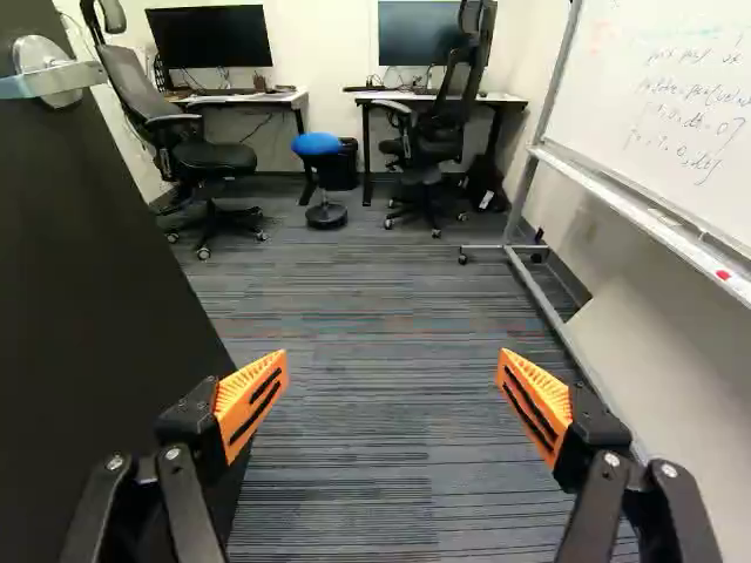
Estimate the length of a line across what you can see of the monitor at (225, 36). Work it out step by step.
Actual span ≈ 81.4 cm
Edge pixels: (153, 38), (266, 35)
Apparent span = √((266 − 153)² + (38 − 35)²) = 113 px
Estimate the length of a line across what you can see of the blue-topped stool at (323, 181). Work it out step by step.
Actual span ≈ 61.1 cm
Edge pixels: (323, 133), (323, 228)
Apparent span = 228 − 133 = 95 px
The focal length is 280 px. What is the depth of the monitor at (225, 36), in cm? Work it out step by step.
Depth = focal length × actual span ÷ apparent span = 280 × 81.4 ÷ 113 = 201.7 cm
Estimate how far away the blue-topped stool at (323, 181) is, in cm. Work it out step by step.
Depth = focal length × actual span ÷ apparent span = 280 × 61.1 ÷ 95 = 180.1 cm
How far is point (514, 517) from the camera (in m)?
0.785
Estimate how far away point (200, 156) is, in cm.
158.9
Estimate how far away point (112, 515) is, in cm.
8.4
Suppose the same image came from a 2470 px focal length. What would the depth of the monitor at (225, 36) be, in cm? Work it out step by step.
Depth = focal length × actual span ÷ apparent span = 2470 × 81.4 ÷ 113 = 1779.3 cm
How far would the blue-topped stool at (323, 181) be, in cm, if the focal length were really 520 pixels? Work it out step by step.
Depth = focal length × actual span ÷ apparent span = 520 × 61.1 ÷ 95 = 334.4 cm
